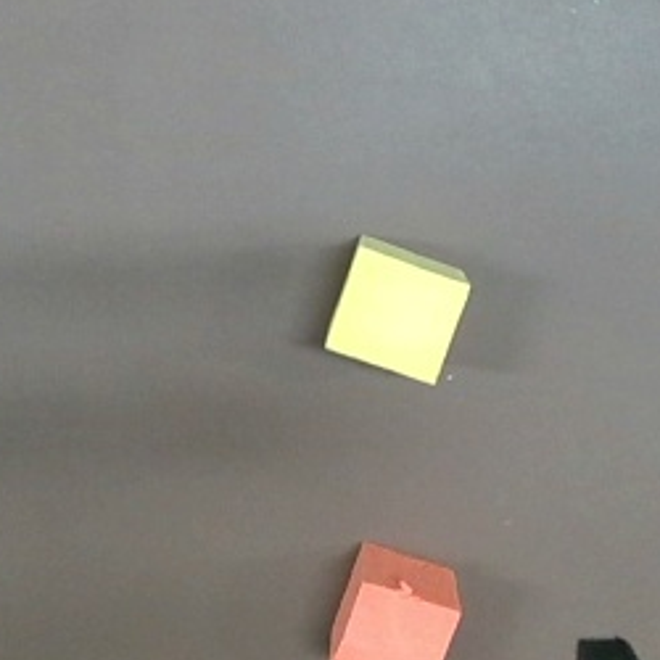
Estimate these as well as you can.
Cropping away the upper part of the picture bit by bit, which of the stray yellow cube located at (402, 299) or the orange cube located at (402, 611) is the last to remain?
The orange cube
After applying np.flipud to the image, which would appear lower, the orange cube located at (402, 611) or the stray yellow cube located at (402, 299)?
The stray yellow cube
